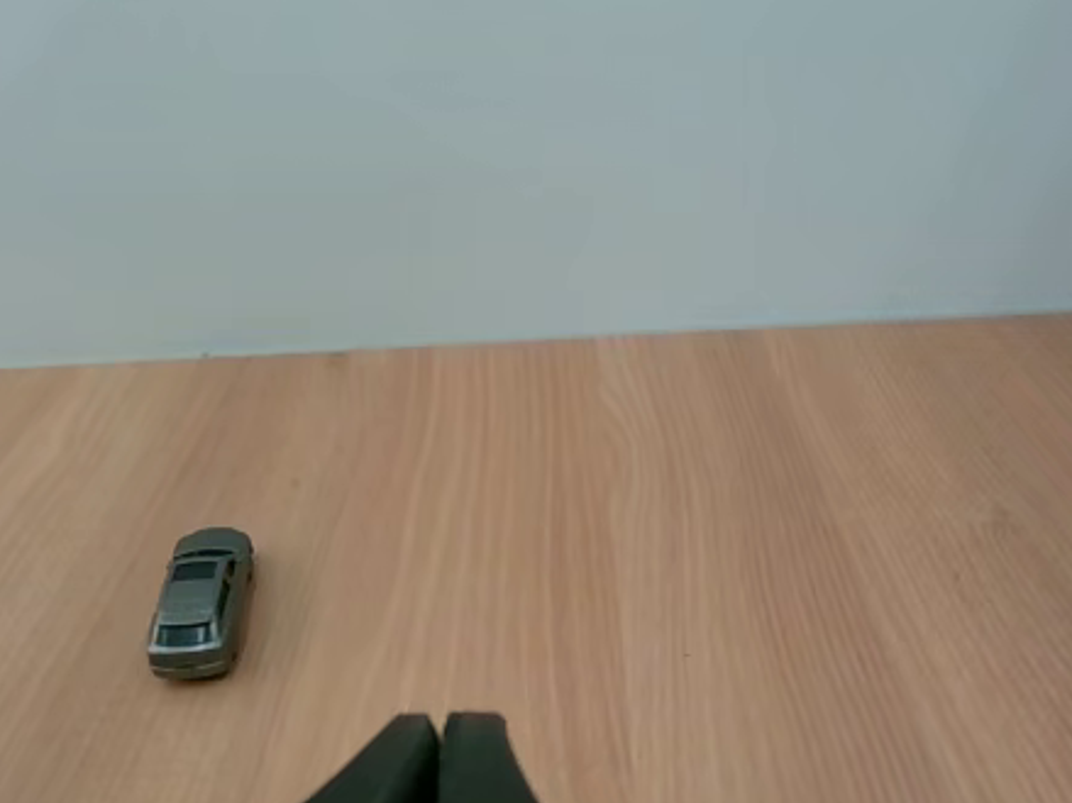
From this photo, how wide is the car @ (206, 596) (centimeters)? 2.8cm
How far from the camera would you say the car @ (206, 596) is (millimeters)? 306mm
